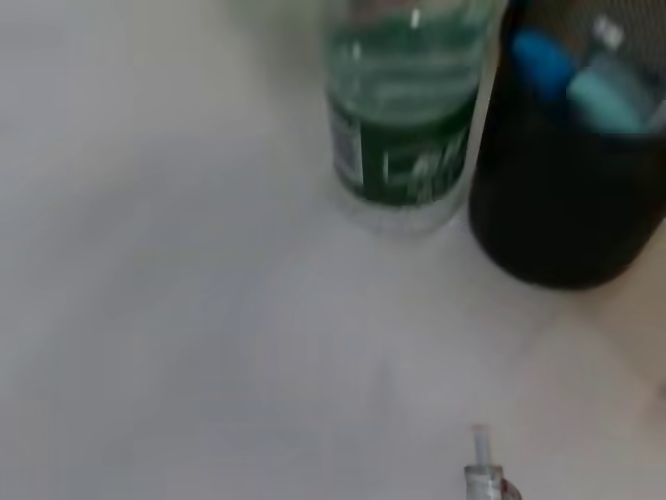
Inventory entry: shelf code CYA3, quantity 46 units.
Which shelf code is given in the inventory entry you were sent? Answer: The shelf code is CYA3.
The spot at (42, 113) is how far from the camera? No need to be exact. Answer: 34cm
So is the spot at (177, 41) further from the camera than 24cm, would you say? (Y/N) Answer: Y
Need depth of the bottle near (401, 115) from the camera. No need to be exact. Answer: 23cm
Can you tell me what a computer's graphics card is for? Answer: A graphics card produces the images that a computer shows on its screen.
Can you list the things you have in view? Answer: I can see a clear bottle with a green label, a black holder with blue and teal items in it, and the tip of a small silvery object, all on a whitish surface.
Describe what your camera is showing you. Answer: It's a blurry view of a pale surface with a green-labelled clear bottle and a black container near the top, and a thin silvery tip poking in at the bottom.
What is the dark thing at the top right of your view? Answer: A black holder, like a pen cup
